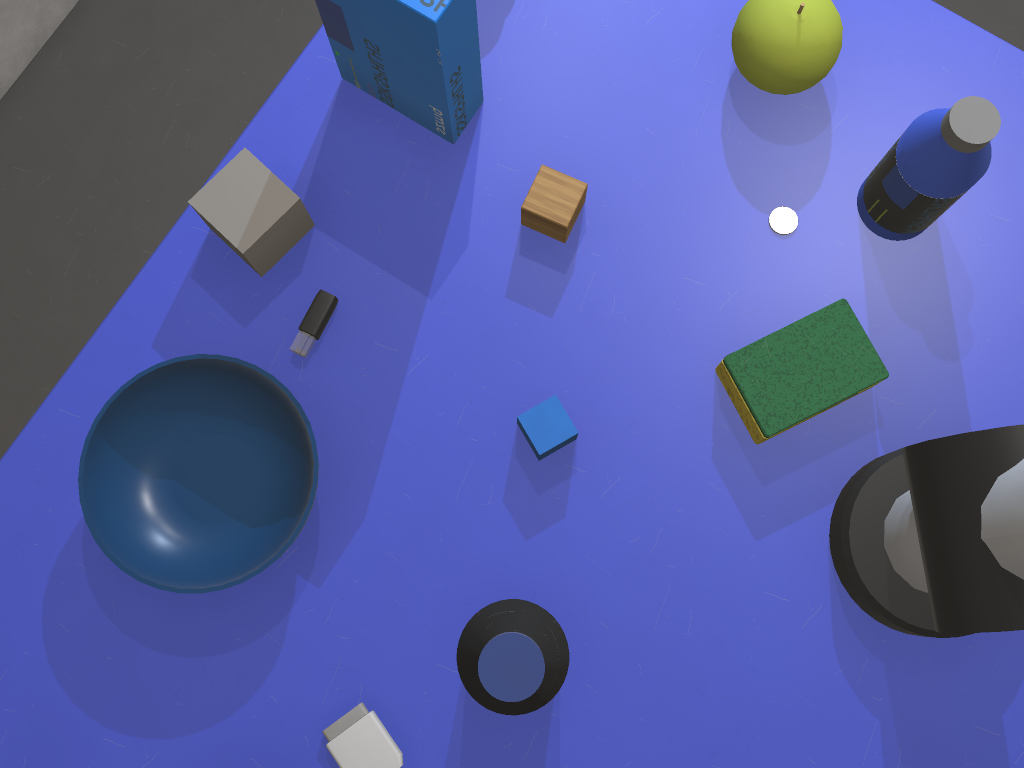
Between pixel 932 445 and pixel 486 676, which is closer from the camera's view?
pixel 486 676

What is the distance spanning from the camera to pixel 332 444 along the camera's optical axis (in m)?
0.737

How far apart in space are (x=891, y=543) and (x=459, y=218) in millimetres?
361

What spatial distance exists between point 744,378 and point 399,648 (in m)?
0.287

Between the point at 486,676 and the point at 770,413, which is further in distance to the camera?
the point at 770,413

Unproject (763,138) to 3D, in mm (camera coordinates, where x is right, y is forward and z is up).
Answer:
(181, 777, 176)

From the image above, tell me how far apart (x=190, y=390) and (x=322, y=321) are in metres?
0.099

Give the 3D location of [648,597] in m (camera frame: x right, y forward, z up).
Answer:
(0.090, 0.715, -0.141)

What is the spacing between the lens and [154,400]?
0.721 meters

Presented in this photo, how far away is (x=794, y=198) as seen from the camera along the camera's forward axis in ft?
2.521

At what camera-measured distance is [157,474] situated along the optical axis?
2.391 feet

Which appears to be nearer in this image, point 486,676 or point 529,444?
point 486,676

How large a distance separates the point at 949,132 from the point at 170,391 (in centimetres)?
51.6

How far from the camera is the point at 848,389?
2.311 ft

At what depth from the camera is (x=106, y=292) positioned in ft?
5.644

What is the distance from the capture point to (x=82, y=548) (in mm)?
724

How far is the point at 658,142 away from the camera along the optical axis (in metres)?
0.778
